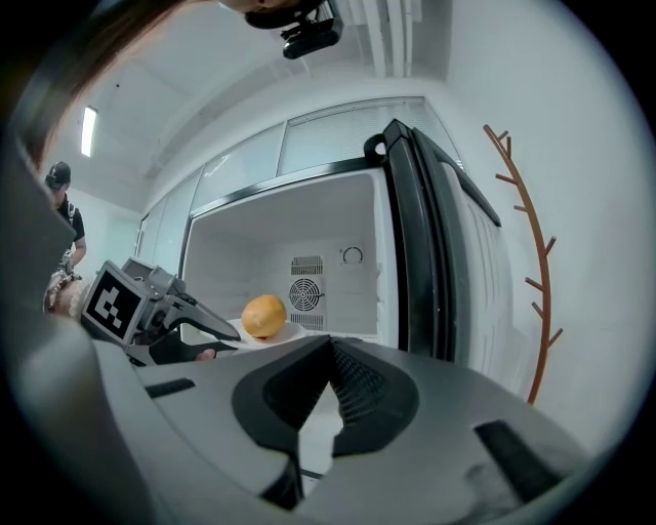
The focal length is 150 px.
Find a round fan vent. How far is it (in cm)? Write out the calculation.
Pixel: (303, 292)
Edges: (293, 283), (315, 306)
Apparent span = sqrt((315 - 293)**2 + (306 - 283)**2) = 32 px
Physical span ~ 8.1 cm
Distance = focal length * physical span / apparent span = 150 * 8.1 / 32 = 38.0 cm
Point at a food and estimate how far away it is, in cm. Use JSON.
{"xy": [264, 314], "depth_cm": 20.5}
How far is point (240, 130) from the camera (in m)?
1.17
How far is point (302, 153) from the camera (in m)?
0.87
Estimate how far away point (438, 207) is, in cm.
9.7
